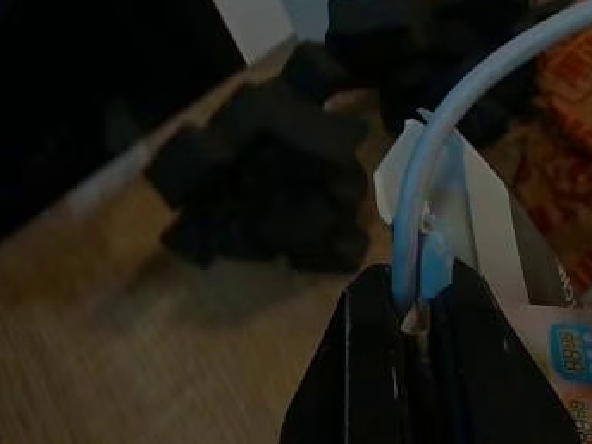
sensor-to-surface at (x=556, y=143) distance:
0.240 m
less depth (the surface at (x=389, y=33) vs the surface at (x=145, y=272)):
The surface at (x=389, y=33)
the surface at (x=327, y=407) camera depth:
0.076 m
